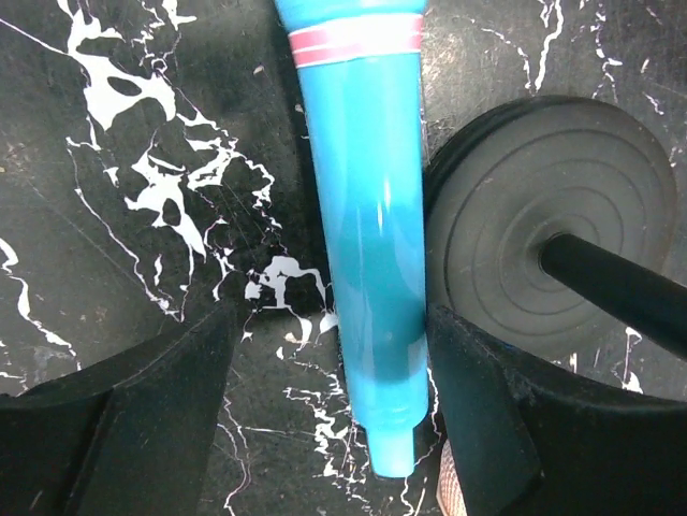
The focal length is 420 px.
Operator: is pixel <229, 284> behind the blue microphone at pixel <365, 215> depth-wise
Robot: Yes.
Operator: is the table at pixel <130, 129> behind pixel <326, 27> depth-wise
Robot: Yes.
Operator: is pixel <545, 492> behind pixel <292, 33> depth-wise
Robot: No.
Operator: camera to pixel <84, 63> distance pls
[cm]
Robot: 12.9cm, roughly.
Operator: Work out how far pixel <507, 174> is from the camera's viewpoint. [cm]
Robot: 14.6cm or so.
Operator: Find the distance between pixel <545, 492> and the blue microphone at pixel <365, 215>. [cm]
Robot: Estimated: 8.1cm.
